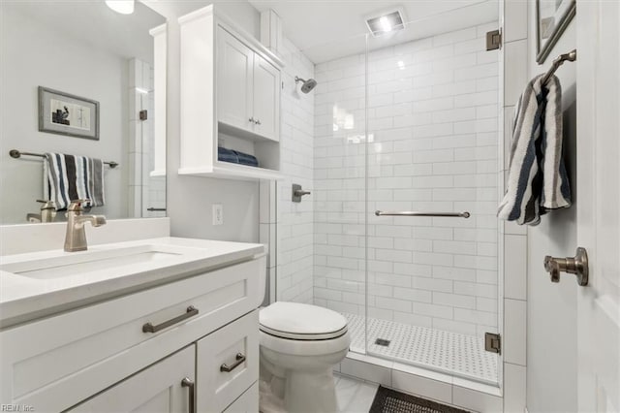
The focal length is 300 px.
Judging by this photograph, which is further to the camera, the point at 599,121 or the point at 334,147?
the point at 334,147

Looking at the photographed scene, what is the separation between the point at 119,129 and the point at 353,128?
1.70m

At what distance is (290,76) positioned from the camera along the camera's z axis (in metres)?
2.33

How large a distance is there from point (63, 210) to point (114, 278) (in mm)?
637

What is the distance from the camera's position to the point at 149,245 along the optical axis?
1.12 meters

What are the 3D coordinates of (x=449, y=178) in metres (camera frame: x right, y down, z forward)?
(1.02, -0.20, 2.20)

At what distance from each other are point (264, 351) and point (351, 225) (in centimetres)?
127

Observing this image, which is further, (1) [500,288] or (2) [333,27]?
(2) [333,27]

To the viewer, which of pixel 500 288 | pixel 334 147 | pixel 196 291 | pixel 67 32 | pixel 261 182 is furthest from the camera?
pixel 334 147

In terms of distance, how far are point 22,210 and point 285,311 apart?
3.73ft

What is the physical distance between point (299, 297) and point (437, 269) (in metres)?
1.09

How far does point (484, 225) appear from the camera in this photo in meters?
2.05

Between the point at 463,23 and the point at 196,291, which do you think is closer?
the point at 196,291

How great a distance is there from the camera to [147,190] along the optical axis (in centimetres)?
131

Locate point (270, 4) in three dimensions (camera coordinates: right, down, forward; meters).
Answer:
(-0.26, -1.31, 1.95)

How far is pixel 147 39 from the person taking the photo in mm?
1309

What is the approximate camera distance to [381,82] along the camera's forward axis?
2.41 meters

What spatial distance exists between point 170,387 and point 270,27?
209 centimetres

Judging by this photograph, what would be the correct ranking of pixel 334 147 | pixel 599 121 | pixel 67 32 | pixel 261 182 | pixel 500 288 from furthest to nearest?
pixel 334 147 → pixel 261 182 → pixel 500 288 → pixel 67 32 → pixel 599 121

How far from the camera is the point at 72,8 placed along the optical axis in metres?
1.06

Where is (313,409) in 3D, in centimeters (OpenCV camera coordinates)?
(2, 96, 142)

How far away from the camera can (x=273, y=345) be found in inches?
54.7

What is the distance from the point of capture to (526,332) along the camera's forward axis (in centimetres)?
143
